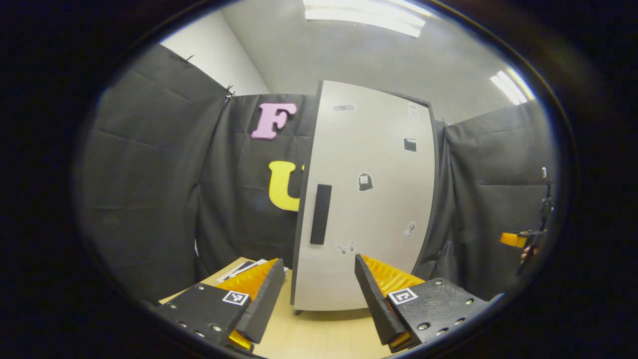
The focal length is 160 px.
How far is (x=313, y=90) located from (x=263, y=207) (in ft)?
8.98

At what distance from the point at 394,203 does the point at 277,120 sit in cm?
102.3

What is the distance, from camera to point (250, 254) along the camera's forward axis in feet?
3.00

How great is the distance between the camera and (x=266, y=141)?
103.7cm

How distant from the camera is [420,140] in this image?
1.329 ft

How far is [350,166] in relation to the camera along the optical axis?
0.40 m

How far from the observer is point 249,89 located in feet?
6.60

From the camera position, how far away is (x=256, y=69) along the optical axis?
6.746 ft

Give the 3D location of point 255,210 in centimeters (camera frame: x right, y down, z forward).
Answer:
(-40.4, 21.5, 94.9)

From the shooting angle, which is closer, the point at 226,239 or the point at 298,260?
the point at 298,260

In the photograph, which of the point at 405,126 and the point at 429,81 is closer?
the point at 405,126

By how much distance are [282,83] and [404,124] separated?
118.55 inches

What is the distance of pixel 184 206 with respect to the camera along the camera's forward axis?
0.76 metres

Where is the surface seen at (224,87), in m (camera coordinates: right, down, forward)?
(-0.861, -0.970, 1.015)

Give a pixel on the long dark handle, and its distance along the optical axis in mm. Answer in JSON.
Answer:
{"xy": [320, 213], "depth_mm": 378}

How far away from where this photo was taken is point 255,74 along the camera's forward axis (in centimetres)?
207.3

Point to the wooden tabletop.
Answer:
(319, 339)

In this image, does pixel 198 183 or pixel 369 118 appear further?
pixel 198 183

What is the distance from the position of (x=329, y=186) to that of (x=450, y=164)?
3.381ft

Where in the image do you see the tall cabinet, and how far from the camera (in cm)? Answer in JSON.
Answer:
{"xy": [369, 199], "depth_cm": 39.1}
